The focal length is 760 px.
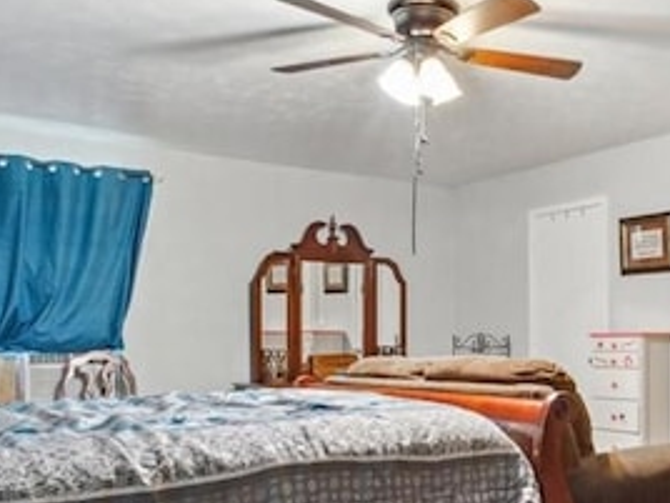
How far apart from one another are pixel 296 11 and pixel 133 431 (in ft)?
6.57

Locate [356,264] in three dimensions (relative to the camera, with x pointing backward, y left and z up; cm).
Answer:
(-614, -19, -11)

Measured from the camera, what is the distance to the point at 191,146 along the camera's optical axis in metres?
5.51

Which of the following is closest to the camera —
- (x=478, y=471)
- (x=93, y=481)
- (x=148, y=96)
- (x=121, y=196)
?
(x=93, y=481)

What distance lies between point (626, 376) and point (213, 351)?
2.89m

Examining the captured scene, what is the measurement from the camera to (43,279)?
504 cm

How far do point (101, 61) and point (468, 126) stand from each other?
6.76ft

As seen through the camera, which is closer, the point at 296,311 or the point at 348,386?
the point at 348,386

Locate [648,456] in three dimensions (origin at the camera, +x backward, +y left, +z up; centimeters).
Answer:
(-248, -110, -72)

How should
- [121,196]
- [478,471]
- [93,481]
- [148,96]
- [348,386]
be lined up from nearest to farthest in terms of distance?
1. [93,481]
2. [478,471]
3. [348,386]
4. [148,96]
5. [121,196]

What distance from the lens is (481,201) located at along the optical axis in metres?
6.42

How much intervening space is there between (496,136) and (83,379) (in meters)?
3.01

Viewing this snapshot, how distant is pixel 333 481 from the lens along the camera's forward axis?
1796 millimetres

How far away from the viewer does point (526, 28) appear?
3330 mm

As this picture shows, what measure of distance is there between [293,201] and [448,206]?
4.74 ft

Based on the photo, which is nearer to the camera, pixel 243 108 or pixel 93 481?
pixel 93 481

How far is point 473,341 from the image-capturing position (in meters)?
6.26

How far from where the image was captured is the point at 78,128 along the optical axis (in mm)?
5161

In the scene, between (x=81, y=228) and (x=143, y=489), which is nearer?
(x=143, y=489)

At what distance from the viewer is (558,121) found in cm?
458

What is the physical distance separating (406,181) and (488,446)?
455 centimetres

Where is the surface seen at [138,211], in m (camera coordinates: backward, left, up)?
(-5.36, 1.24, 0.23)

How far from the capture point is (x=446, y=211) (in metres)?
6.66
